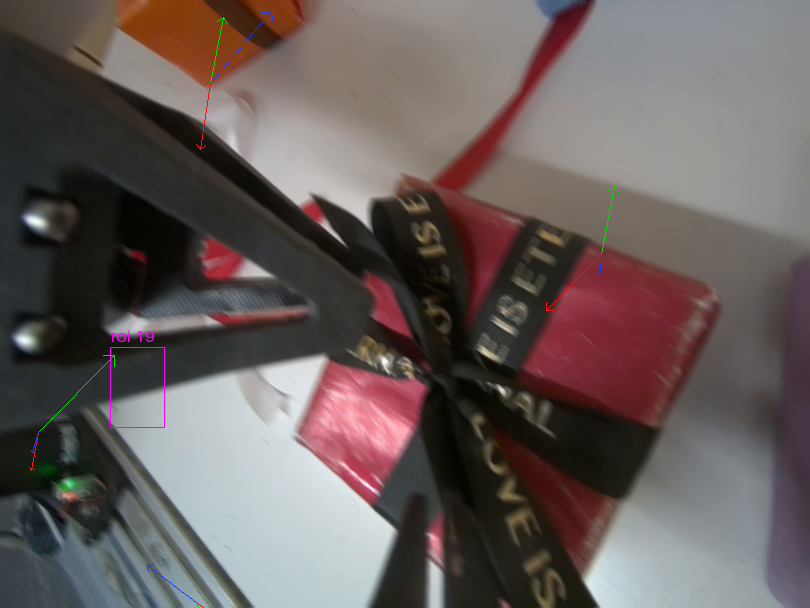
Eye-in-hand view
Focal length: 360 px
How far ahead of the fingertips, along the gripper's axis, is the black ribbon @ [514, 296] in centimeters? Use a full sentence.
Along the gripper's pointing direction, the black ribbon @ [514, 296] lies ahead of the fingertips by 5.9 centimeters.
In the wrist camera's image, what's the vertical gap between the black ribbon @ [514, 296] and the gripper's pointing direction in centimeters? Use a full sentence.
The up/down move of the end effector in its own frame that lines it up with the black ribbon @ [514, 296] is 3.3 centimeters up.
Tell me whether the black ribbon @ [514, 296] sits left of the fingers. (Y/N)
N.
